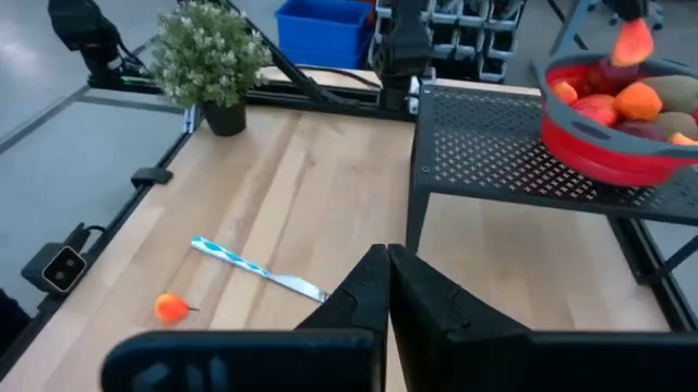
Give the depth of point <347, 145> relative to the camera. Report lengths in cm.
63.8 cm

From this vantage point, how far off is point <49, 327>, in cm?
39.6 cm

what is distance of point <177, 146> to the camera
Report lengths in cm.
62.1 cm

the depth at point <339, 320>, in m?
0.060 m

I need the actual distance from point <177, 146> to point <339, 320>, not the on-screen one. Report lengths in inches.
25.5 in

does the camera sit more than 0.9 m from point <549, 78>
No

